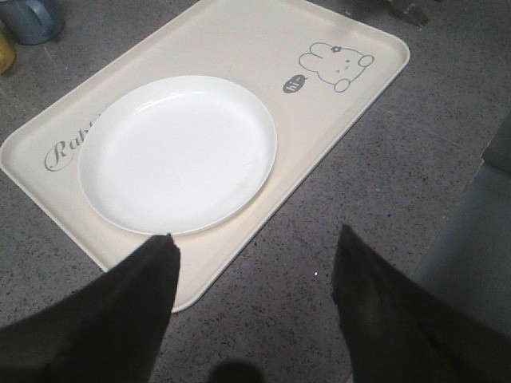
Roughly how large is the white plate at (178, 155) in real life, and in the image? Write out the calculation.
Physical size ≈ 18.2 cm
Opposite edges: (80, 155), (275, 155)
Size in pixels = 275 - 80 = 195 px
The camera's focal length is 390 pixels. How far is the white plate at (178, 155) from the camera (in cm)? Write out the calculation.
Distance = focal length * physical size / size in pixels = 390 * 18.2 / 195 = 36.4 cm
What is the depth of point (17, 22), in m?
0.472
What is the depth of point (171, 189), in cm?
35.8
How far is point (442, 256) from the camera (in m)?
0.310
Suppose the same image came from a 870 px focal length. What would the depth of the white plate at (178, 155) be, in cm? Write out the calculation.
Distance = focal length * physical size / size in pixels = 870 * 18.2 / 195 = 81.2 cm
